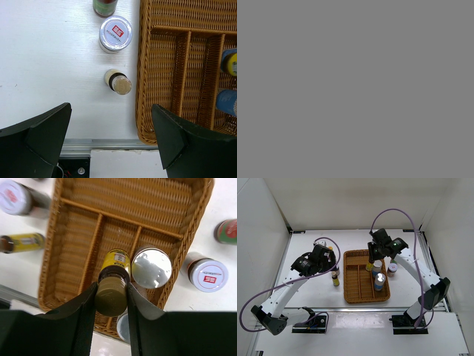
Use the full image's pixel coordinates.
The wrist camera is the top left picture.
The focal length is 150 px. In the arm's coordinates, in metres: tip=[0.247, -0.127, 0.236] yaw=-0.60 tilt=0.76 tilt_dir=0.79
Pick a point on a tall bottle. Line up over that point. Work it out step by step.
Tall bottle: at (104, 5)
Where the gripper would land: (99, 84)
Offset right in the image ~ 0.009 m
Offset up in the image ~ 0.157 m
Image right, in the arm's axes = (cos(yaw), sin(yaw)) = (cos(-0.60), sin(-0.60)) = (0.825, -0.565)
Image up, in the arm's axes = (-sin(yaw), cos(yaw)) = (0.565, 0.825)
Move = offset right * image right + offset up * image up = 0.009 * (0.825, -0.565) + 0.157 * (0.565, 0.825) = (0.096, 0.124) m
New position = tip + move = (0.247, -0.127) + (0.096, 0.124) = (0.343, -0.003) m
Distance to move = sqrt(0.096**2 + 0.124**2) = 0.157 m
Already lined up (within 0.02 m)? 0.157 >= 0.02, so no
